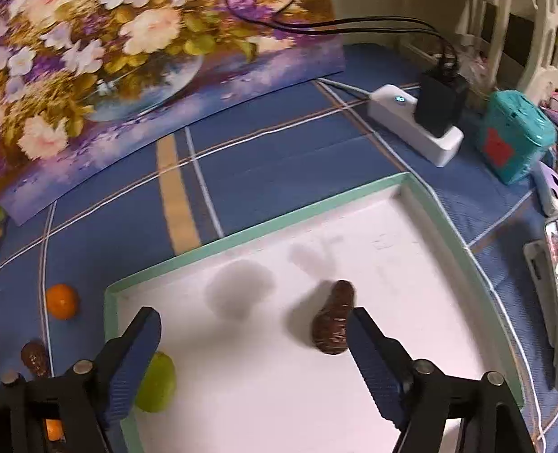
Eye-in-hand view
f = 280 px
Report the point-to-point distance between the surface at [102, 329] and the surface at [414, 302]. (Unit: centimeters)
around 28.1 centimeters
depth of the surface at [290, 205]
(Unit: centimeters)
around 25.2 centimeters
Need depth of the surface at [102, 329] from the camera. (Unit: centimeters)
around 21.4 centimeters
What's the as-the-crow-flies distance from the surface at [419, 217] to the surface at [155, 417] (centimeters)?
around 28.3 centimeters
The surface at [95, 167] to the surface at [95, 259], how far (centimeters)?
around 15.2 centimeters
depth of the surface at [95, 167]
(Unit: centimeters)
around 32.1 centimeters
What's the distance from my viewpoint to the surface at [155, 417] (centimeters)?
around 16.9 centimeters
